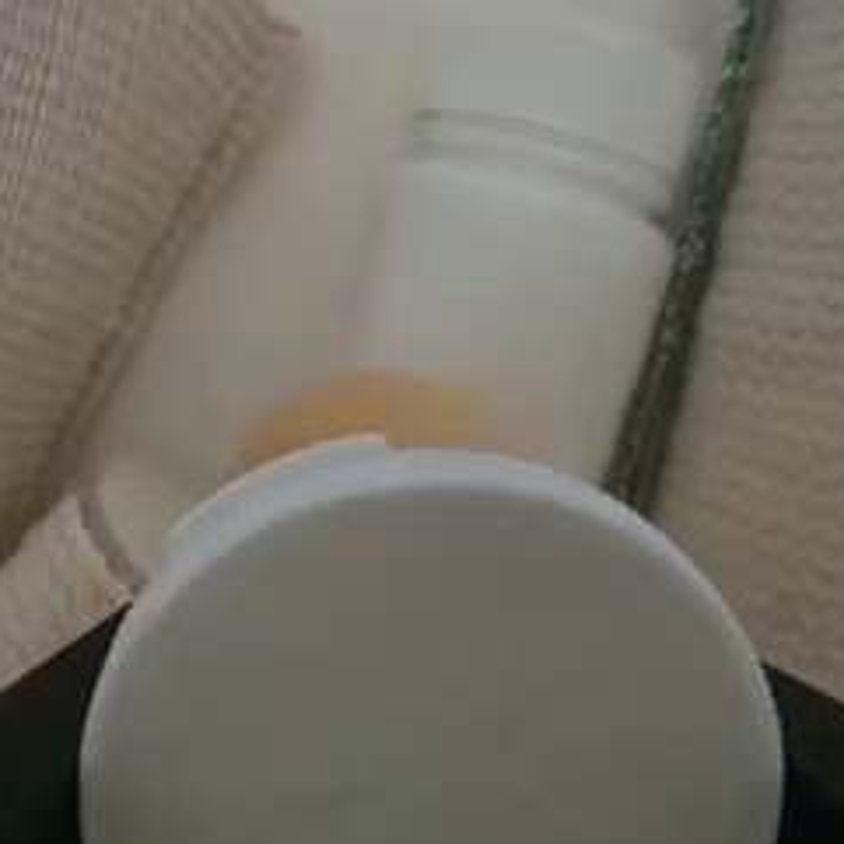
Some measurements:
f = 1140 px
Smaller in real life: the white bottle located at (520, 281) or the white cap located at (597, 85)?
white cap
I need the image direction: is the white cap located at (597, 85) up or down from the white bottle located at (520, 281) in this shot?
up
